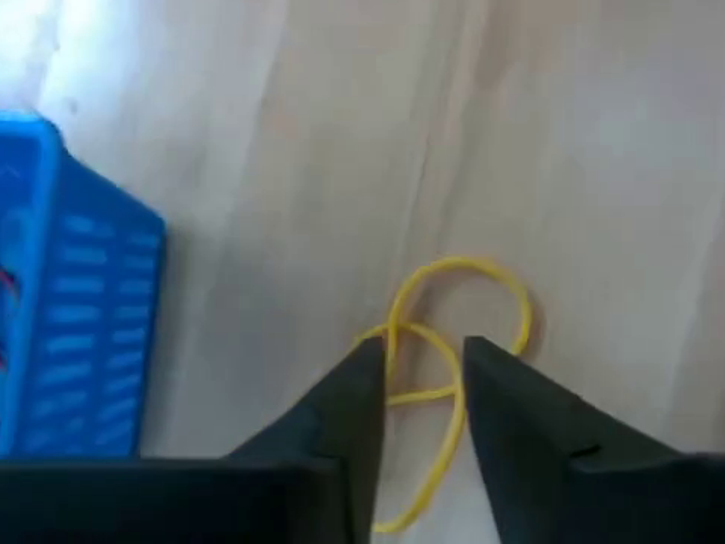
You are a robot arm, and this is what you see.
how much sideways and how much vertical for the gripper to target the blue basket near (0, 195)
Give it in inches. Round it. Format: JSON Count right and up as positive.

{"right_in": -5, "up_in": 1}

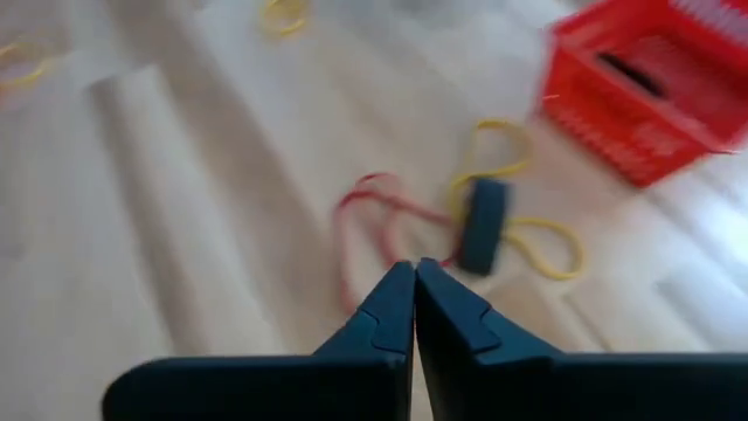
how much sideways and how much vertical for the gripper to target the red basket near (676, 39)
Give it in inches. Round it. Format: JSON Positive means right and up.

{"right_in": 8, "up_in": 3}

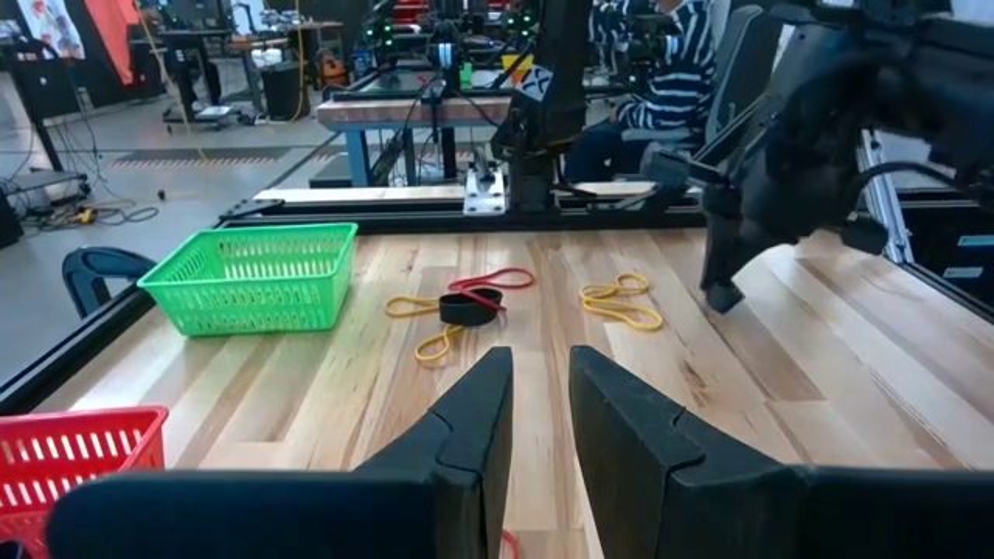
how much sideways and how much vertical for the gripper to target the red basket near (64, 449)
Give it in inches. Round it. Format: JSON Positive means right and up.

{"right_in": -9, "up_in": -4}

